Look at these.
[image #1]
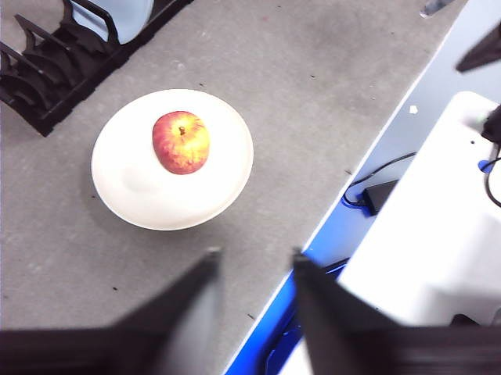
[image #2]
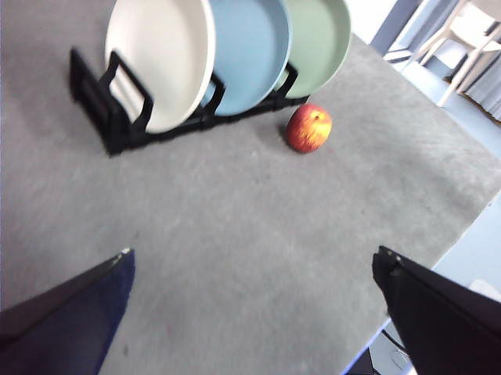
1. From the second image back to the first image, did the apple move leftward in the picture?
yes
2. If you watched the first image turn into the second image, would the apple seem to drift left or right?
right
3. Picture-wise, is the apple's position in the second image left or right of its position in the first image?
right
